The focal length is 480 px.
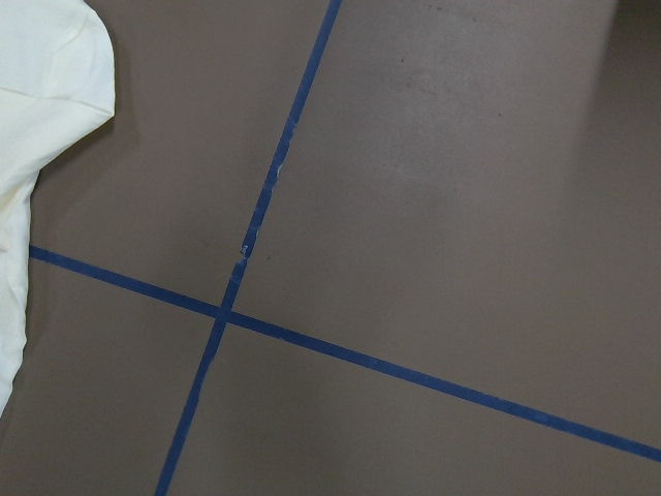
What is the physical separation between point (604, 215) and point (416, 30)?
0.23 meters

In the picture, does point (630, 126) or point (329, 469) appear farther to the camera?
point (630, 126)

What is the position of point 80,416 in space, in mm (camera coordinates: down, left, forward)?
(141, 209, 395)

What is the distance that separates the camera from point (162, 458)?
392 mm

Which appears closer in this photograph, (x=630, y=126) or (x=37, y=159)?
(x=37, y=159)

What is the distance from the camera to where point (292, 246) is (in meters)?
0.41

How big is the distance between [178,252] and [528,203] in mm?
307

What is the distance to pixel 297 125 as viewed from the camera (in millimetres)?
424

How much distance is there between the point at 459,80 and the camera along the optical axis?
0.43m

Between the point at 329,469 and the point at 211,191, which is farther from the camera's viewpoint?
the point at 211,191

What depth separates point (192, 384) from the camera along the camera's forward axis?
15.68 inches

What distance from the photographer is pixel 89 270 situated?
0.41 metres

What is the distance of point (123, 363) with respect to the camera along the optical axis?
0.40m

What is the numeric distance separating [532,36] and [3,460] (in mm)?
585

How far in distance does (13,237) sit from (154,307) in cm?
13.0

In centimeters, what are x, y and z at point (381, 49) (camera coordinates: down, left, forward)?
(-17.9, -4.5, 43.2)

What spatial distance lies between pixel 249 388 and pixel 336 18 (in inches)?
13.24

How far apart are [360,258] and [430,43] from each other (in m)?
0.21

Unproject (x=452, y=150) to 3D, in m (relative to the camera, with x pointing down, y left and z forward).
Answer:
(-0.085, -0.107, 0.422)

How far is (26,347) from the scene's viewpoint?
15.77 inches

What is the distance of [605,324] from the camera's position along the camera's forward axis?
405 millimetres
